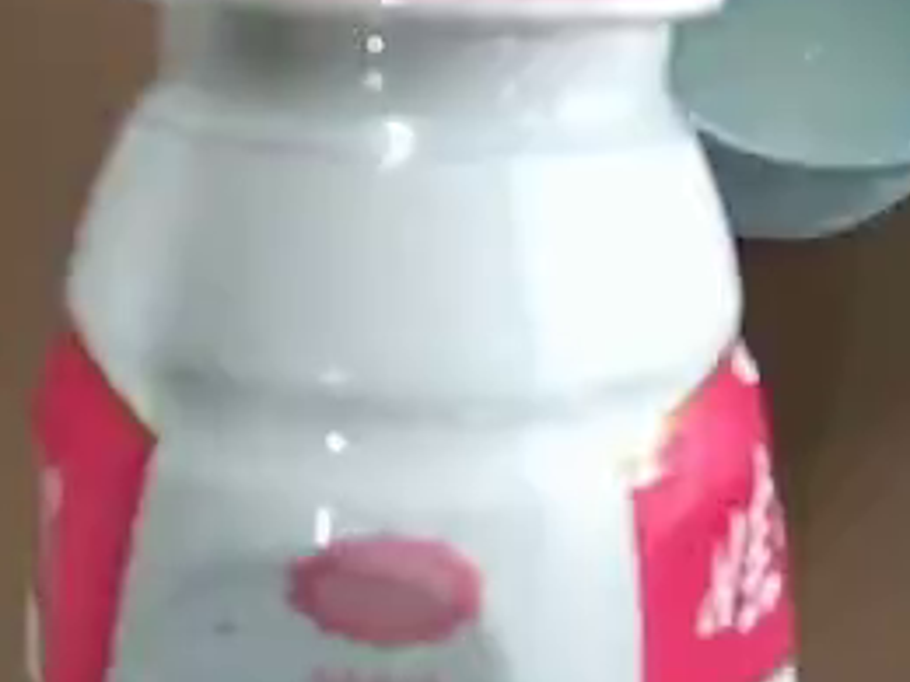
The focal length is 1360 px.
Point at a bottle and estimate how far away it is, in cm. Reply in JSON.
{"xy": [407, 491], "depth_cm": 7.6}
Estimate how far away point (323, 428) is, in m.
0.076
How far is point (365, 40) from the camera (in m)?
0.076
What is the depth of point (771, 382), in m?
0.248
